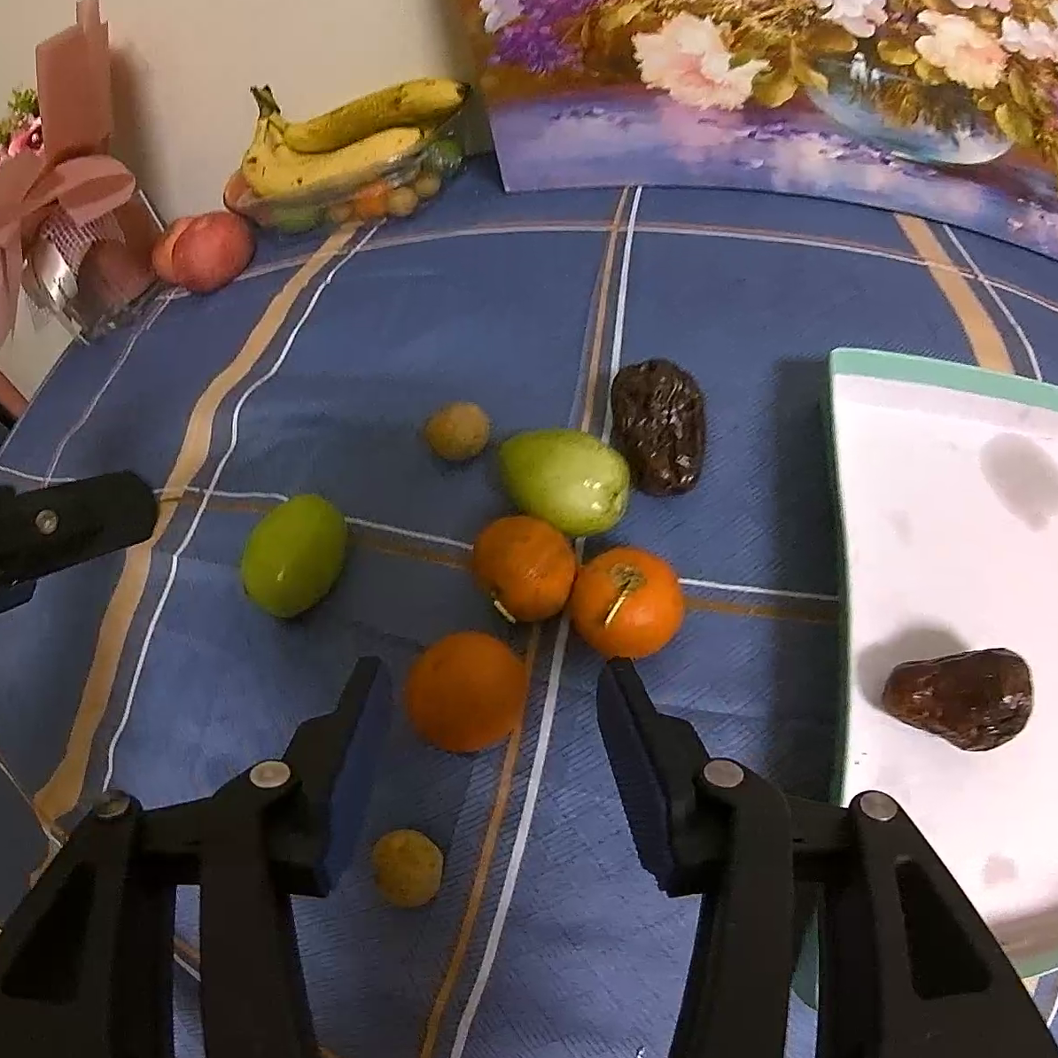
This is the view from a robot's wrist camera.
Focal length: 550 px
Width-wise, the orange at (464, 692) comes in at 0.04 meters.
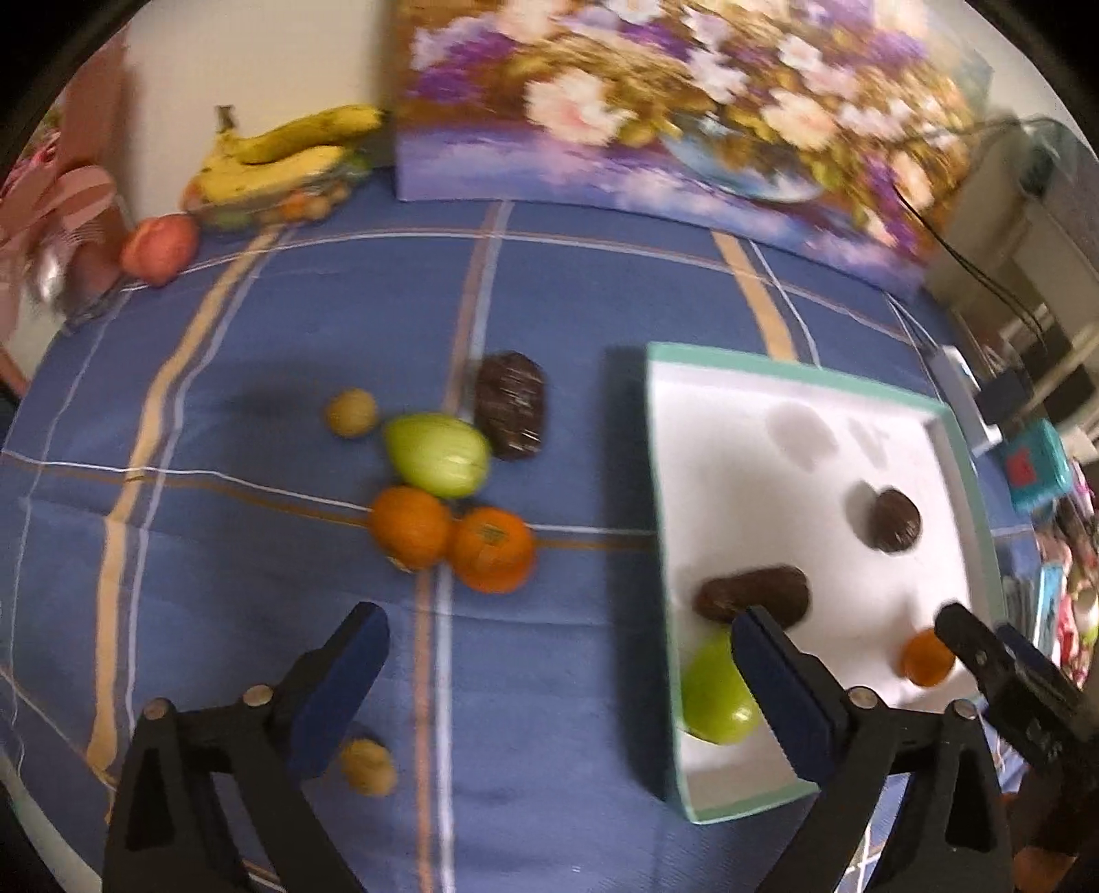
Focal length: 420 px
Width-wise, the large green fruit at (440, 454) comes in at 0.03 meters.
